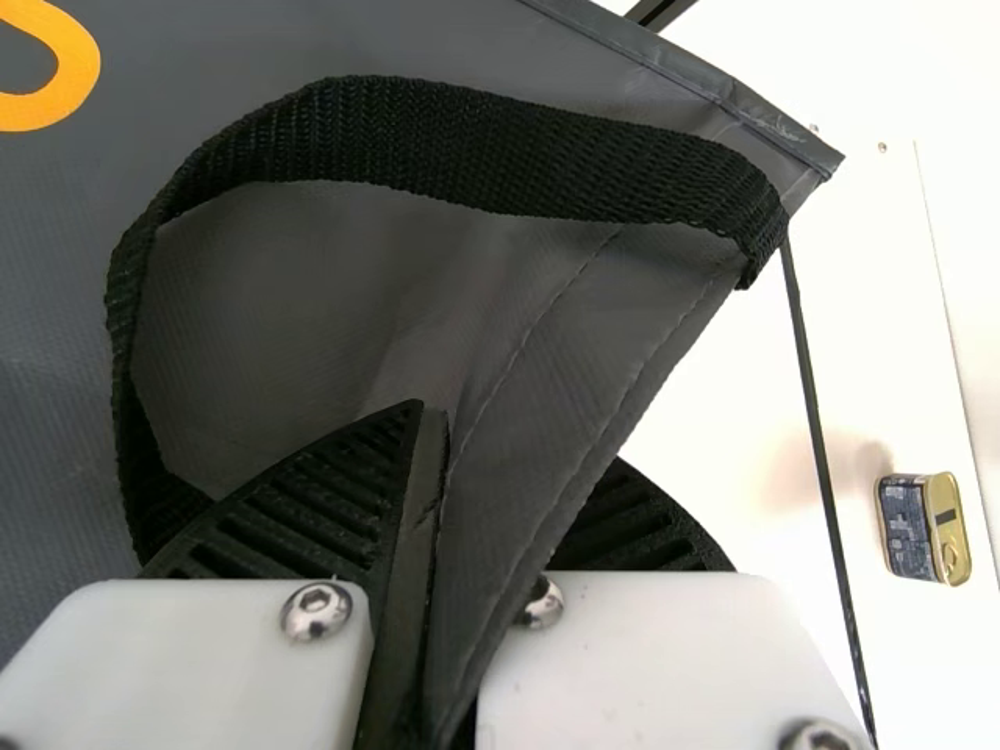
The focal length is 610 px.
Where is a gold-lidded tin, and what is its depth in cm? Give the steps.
Pixel: (922, 522)
Opposite edges: (913, 475), (931, 580)
Apparent size = √((931 − 913)² + (580 − 475)²) = 107 px
Real size ≈ 9.1 cm
Distance from the camera = focal length × real size ÷ apparent size = 610 × 9.1 ÷ 107 = 51.9 cm
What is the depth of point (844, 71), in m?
0.54
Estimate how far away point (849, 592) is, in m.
0.52
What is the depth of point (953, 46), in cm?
52.2
